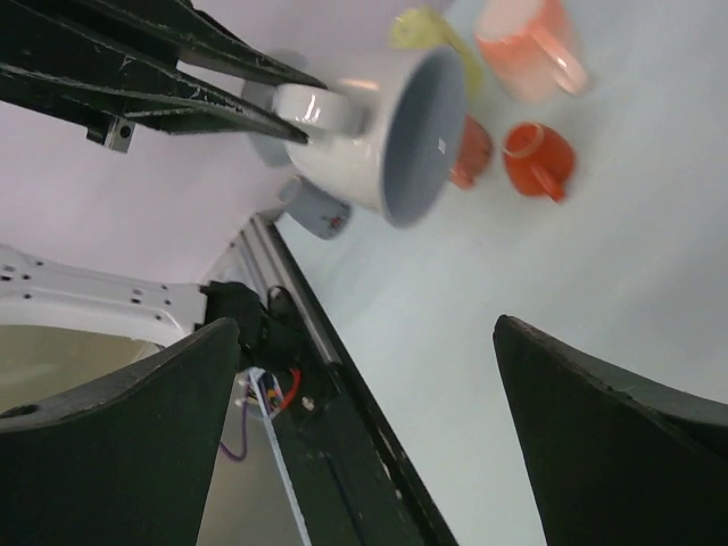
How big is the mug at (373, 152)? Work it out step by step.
True size: about 6.9 cm
Edges: (365, 55), (379, 213)
Size in the image = sqrt((379 - 365)^2 + (213 - 55)^2) = 159 px
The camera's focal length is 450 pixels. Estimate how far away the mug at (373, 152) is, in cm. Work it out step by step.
Distance from the camera = focal length * true size / size in the image = 450 * 6.9 / 159 = 19.5 cm
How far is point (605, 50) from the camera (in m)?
0.451
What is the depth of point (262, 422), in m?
0.578
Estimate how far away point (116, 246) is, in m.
0.725
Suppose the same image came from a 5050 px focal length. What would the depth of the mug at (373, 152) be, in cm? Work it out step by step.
Distance from the camera = focal length * true size / size in the image = 5050 * 6.9 / 159 = 219.2 cm
